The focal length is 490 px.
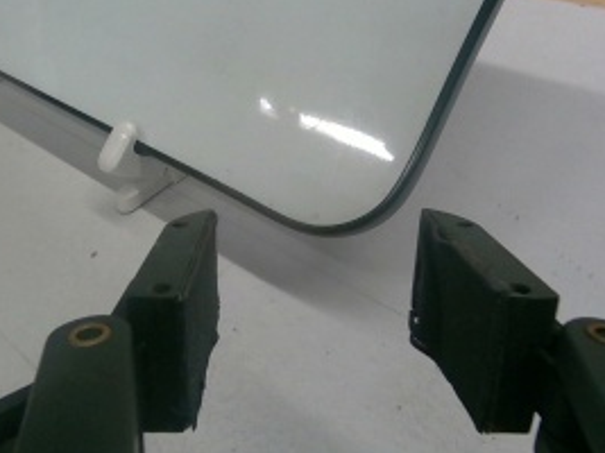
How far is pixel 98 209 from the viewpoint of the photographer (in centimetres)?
21.9

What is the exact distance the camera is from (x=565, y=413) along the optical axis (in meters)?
0.07

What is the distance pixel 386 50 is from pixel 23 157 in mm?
193

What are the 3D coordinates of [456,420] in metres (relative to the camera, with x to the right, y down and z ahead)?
(0.047, 0.059, 0.153)

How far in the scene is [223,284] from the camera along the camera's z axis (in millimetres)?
190

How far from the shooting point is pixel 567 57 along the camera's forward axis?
0.30 m

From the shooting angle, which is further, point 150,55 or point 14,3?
point 14,3

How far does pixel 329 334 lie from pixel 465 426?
51 mm

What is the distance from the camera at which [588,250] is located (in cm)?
19.9

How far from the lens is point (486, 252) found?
0.09 m

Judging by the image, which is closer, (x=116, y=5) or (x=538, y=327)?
(x=538, y=327)

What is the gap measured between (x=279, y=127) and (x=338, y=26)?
4.1 cm

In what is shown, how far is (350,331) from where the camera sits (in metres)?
0.17

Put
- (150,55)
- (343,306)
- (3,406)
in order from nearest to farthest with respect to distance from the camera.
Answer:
(3,406) < (343,306) < (150,55)

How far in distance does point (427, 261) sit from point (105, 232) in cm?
15.8

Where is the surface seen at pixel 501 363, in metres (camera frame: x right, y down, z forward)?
(0.030, 0.021, 0.076)

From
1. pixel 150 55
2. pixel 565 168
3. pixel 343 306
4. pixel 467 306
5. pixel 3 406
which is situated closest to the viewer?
pixel 3 406

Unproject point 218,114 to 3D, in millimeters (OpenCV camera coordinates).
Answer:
(-32, -43, 187)

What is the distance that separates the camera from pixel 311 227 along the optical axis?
0.551 ft

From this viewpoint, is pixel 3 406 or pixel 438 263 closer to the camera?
pixel 3 406

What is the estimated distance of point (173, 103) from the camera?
0.644 ft

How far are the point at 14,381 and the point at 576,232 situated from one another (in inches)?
8.64

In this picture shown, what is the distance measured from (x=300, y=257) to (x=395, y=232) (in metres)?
0.04
